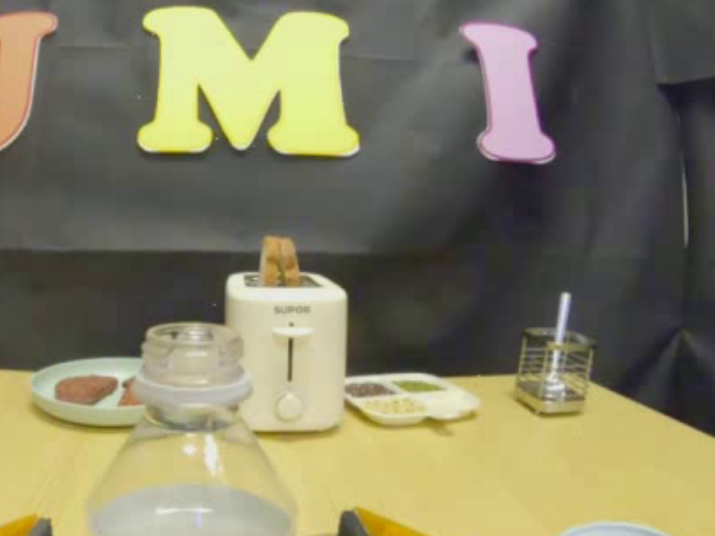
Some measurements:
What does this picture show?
A wooden-topped table holds a clear bottle, a white toaster with bread in it, a plate of brown food, a divided tray and a small wire holder, in front of a dark backdrop with colourful letters.

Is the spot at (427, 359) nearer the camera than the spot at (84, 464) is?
no

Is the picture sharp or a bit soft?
A bit soft and grainy

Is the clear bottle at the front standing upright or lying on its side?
Standing upright

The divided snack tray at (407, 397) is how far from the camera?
The divided snack tray at (407, 397) sits about 670 mm away.

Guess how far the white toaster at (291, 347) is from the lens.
539 mm.

